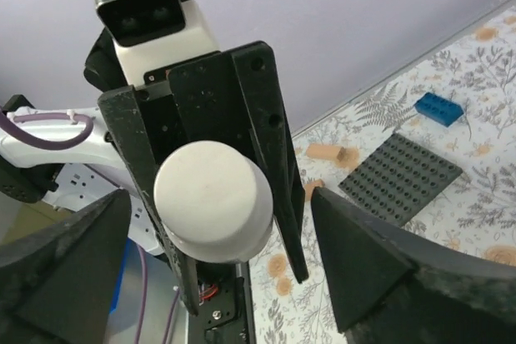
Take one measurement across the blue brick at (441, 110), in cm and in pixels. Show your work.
True span ≈ 6.2 cm
Opposite edges: (419, 99), (457, 118)
Span in the image = √((457 - 419)² + (118 - 99)²) = 42 px
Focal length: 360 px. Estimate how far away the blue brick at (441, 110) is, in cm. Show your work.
Depth = focal length · true span / span in the image = 360 · 6.2 / 42 = 53.1 cm
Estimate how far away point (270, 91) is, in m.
0.197
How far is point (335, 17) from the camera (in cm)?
68.5
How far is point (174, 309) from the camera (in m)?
0.686
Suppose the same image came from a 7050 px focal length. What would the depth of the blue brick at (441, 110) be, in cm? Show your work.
Depth = focal length · true span / span in the image = 7050 · 6.2 / 42 = 1040.7 cm
